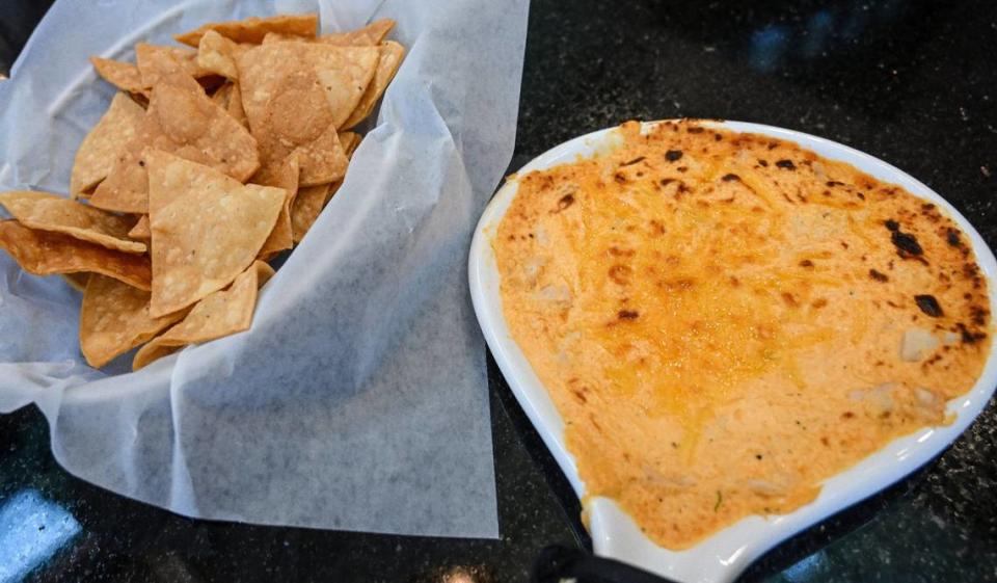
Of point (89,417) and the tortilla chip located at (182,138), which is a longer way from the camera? That's the tortilla chip located at (182,138).
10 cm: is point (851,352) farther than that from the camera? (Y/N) Y
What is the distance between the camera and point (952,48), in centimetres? Maybe 40.8 cm.
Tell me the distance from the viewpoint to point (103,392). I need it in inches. It's about 11.2 in away.
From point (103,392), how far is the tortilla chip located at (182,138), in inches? ~4.4 in
